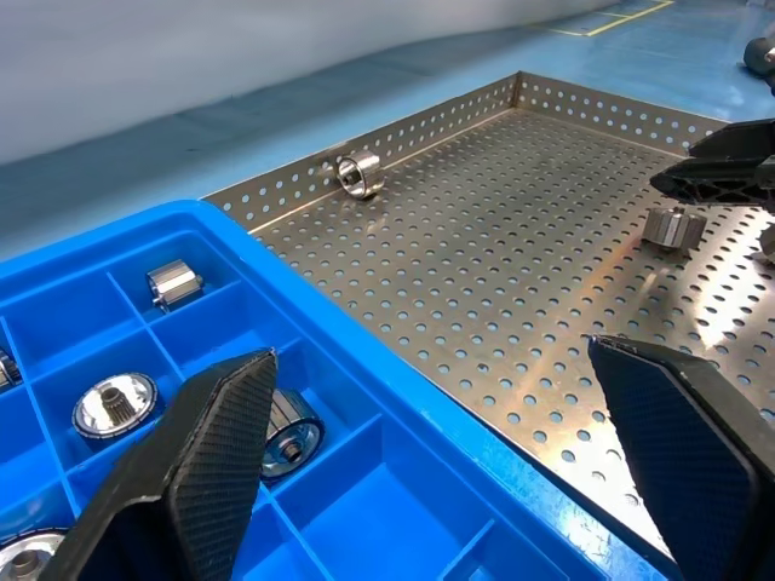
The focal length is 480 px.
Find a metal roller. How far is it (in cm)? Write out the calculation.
Location: (671, 229)
Opposite edges: (669, 247), (680, 207)
Size in pixels = √((680 - 669)² + (247 - 207)²) = 41 px
Actual size ≈ 2.8 cm
Distance = focal length · actual size / size in pixels = 480 · 2.8 / 41 = 32.8 cm
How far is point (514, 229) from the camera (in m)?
0.355
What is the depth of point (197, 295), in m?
0.268
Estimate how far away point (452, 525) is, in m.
0.185
